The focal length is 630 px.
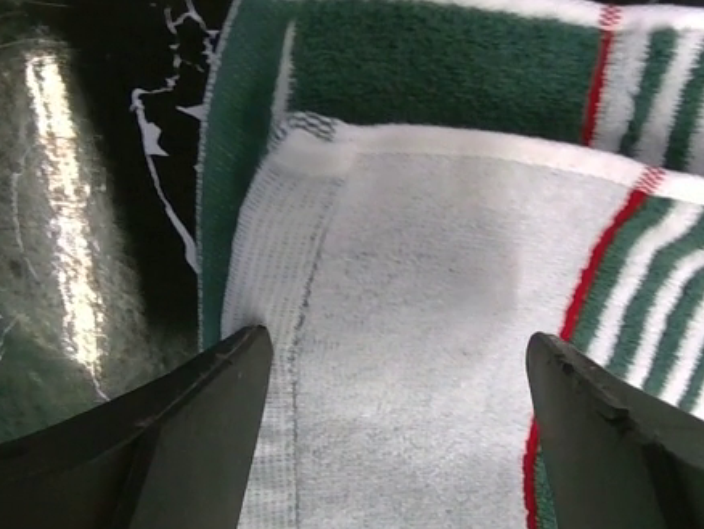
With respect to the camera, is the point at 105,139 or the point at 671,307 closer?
the point at 105,139

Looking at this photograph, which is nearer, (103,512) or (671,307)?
(103,512)

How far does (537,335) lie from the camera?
136mm

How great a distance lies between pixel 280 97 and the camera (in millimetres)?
132

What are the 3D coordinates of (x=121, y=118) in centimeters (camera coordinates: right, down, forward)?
(-4.6, -2.9, 12.9)

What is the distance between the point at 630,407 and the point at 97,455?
0.07 m

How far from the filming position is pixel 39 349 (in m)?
0.15

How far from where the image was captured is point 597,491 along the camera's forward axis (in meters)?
0.09

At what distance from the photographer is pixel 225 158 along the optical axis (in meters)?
0.14

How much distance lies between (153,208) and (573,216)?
9.9 cm

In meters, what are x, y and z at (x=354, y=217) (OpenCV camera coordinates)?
(0.001, -0.011, 0.143)

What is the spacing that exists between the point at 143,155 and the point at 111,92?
0.01 meters

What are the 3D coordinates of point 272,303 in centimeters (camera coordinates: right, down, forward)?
(-1.8, 0.9, 15.0)

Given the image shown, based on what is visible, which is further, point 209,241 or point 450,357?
point 450,357

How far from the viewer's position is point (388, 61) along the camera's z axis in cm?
13.1

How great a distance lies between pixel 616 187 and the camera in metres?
0.15

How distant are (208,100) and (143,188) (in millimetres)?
24

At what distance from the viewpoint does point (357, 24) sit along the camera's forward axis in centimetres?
12.7

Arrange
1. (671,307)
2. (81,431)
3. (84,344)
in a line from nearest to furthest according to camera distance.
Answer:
(81,431)
(84,344)
(671,307)

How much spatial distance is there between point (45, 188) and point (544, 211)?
0.363 feet

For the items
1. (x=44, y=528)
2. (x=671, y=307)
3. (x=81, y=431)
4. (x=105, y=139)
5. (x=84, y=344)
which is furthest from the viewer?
(x=671, y=307)

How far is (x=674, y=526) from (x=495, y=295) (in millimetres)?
97

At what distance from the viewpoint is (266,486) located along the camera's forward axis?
0.558 feet
